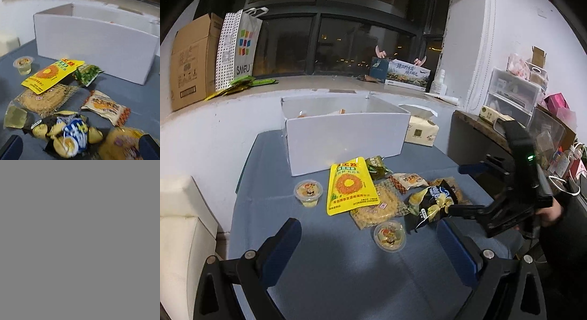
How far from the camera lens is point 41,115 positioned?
220mm

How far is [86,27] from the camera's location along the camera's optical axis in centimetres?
27.4

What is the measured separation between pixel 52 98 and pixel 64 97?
0.022 meters

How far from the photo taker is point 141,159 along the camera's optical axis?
149 mm

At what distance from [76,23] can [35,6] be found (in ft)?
1.589

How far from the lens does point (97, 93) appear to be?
0.248m

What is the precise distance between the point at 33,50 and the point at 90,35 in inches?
8.11

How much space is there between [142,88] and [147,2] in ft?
2.669

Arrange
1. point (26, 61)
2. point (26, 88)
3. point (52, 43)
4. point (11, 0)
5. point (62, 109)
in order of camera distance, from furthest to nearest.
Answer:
point (11, 0) → point (52, 43) → point (26, 61) → point (26, 88) → point (62, 109)

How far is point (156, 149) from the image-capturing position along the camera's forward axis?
0.074m

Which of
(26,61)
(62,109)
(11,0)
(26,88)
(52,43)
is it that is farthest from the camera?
(11,0)

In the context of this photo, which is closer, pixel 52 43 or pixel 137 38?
pixel 137 38

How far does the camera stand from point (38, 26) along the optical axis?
0.320m

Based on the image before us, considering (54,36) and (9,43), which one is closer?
(54,36)

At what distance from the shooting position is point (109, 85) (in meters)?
0.293

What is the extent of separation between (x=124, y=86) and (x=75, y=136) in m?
0.188

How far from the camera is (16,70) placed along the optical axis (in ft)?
1.067

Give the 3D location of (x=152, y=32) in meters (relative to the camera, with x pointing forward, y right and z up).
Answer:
(0.388, 0.230, 0.160)

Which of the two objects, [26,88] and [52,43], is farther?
[52,43]

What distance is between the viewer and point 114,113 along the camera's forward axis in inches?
8.43

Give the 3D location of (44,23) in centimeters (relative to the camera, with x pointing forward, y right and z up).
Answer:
(30.8, -8.4, 13.5)

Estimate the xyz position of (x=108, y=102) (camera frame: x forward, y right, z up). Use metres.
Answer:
(0.229, 0.048, -0.038)

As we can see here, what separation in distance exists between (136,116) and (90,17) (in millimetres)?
367
